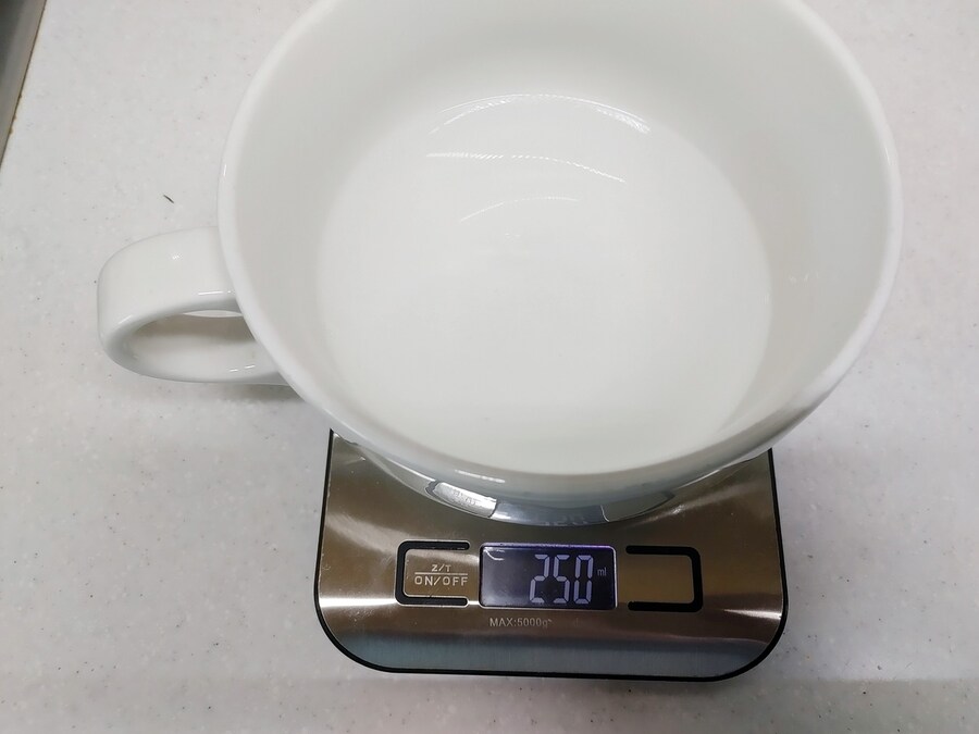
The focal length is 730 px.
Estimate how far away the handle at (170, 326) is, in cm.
21.0
